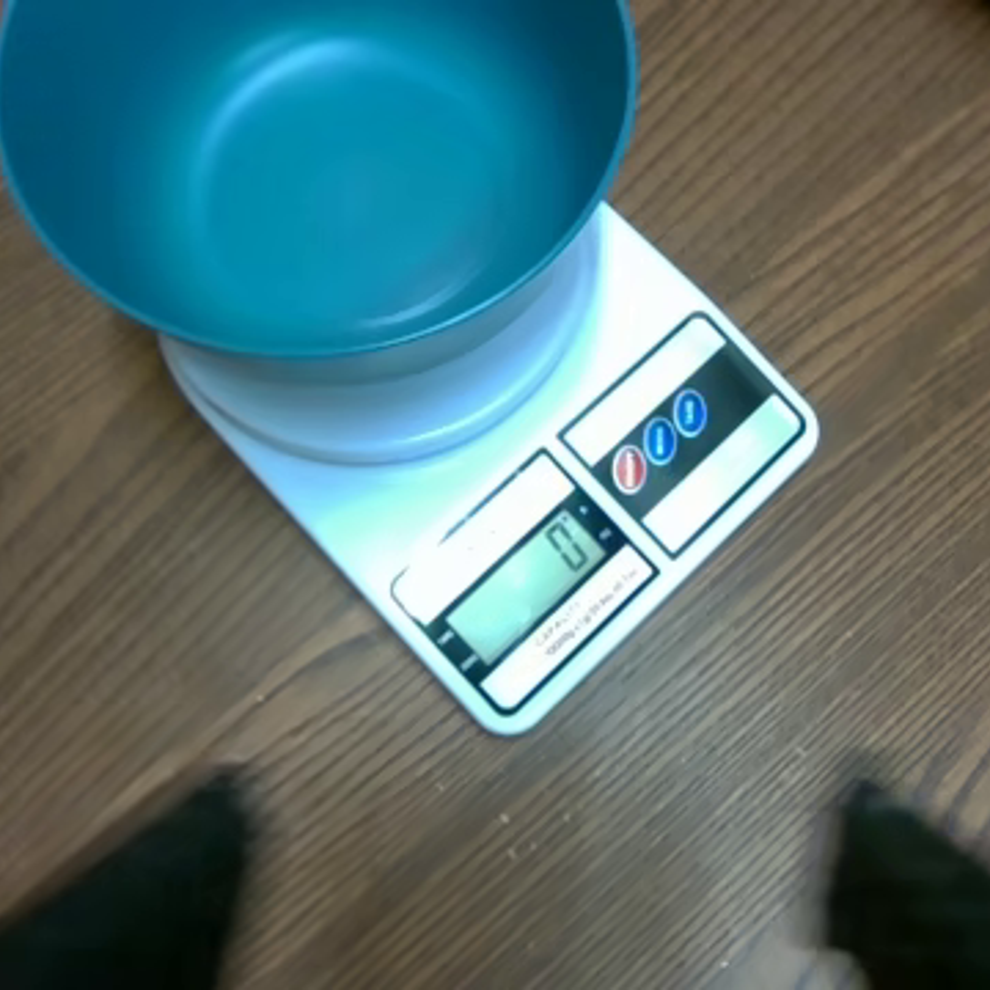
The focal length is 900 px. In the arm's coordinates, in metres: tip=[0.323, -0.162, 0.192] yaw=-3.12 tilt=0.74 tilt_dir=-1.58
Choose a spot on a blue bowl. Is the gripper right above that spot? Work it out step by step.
Blue bowl: pixel (306, 169)
Spot straight below the gripper: (534, 778)
Gap right in the picture ≈ -0.076 m
Gap up in the picture ≈ 0.189 m
Picture right, in the arm's axes = (cos(yaw), sin(yaw)) = (cos(-3.12), sin(-3.12)) = (-1.000, -0.022)
Picture up, in the arm's axes = (-sin(yaw), cos(yaw)) = (0.022, -1.000)
Move = gap right · picture right + gap up · picture up = -0.076 · (-1.000, -0.022) + 0.189 · (0.022, -1.000) = (0.080, -0.187) m
Target = tip + move = (0.323, -0.162) + (0.080, -0.187) = (0.403, -0.349) m
Distance to move = √(0.080² + (-0.187)²) = 0.203 m
Lined up (within 0.02 m)? 0.203 ≥ 0.02, so no
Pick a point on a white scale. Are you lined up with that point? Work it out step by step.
White scale: pixel (518, 485)
Spot straight below the gripper: (534, 778)
Gap right in the picture ≈ -0.006 m
Gap up in the picture ≈ 0.090 m
Picture right, in the arm's axes = (cos(yaw), sin(yaw)) = (cos(-3.12), sin(-3.12)) = (-1.000, -0.022)
Picture up, in the arm's axes = (-sin(yaw), cos(yaw)) = (0.022, -1.000)
Move = gap right · picture right + gap up · picture up = -0.006 · (-1.000, -0.022) + 0.090 · (0.022, -1.000) = (0.008, -0.090) m
Target = tip + move = (0.323, -0.162) + (0.008, -0.090) = (0.331, -0.252) m
Distance to move = √(0.008² + (-0.090)²) = 0.090 m
Lined up (within 0.02 m)? 0.090 ≥ 0.02, so no
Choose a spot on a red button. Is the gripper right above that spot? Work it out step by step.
Red button: pixel (628, 457)
Spot straight below the gripper: (534, 778)
Gap right in the picture ≈ 0.029 m
Gap up in the picture ≈ 0.100 m
Picture right, in the arm's axes = (cos(yaw), sin(yaw)) = (cos(-3.12), sin(-3.12)) = (-1.000, -0.022)
Picture up, in the arm's axes = (-sin(yaw), cos(yaw)) = (0.022, -1.000)
Move = gap right · picture right + gap up · picture up = 0.029 · (-1.000, -0.022) + 0.100 · (0.022, -1.000) = (-0.027, -0.101) m
Target = tip + move = (0.323, -0.162) + (-0.027, -0.101) = (0.296, -0.263) m
Distance to move = √((-0.027)² + (-0.101)²) = 0.105 m
Lined up (within 0.02 m)? 0.105 ≥ 0.02, so no
